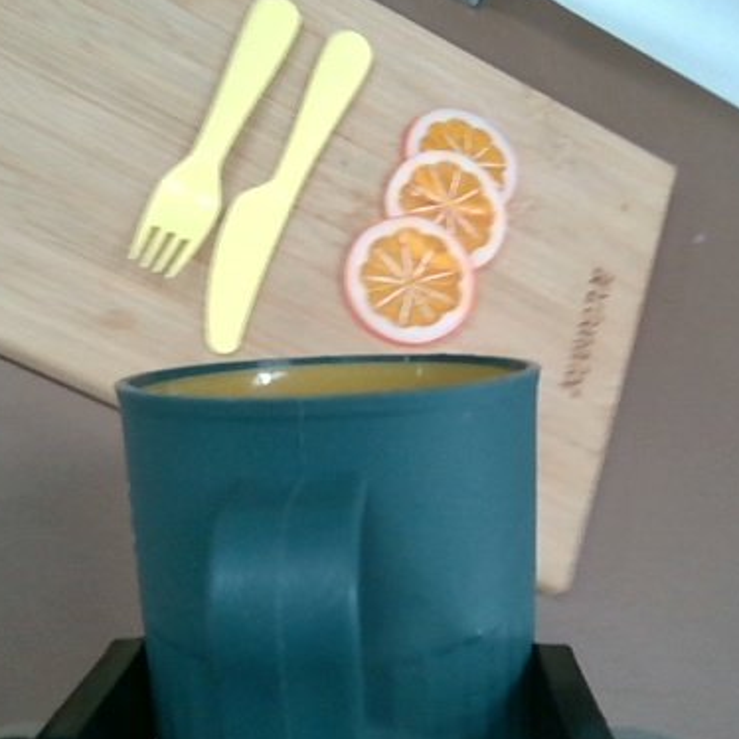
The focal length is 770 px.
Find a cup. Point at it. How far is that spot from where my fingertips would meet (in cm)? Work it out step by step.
Where the fingertips would meet: pixel (341, 699), depth ≈ 16.4 cm
Cup: pixel (346, 520), depth ≈ 10.5 cm
Ahead = object depth − fingertip depth = 10.5 − 16.4 = -5.9 cm
Right of the fingertips ≈ 0.4 cm
Down from the fingertips ≈ -4.7 cm
Total distance = √(ahead² + right² + down²) = √((-5.9)² + 0.4² + (-4.7)²) = 7.6 cm
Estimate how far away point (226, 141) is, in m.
0.322
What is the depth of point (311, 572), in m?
0.101
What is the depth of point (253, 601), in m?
0.100
